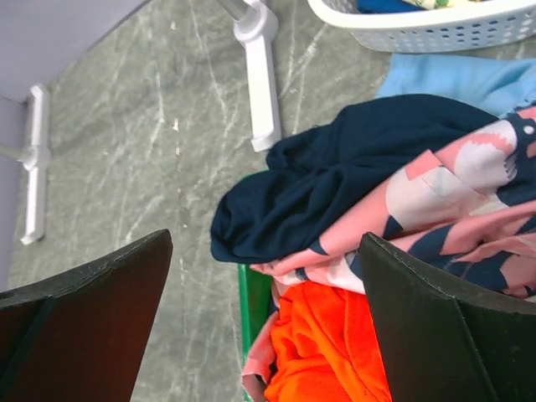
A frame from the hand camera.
> The fabric at [270, 217] within 130 mm of the fingers' ends? (yes/no)
yes
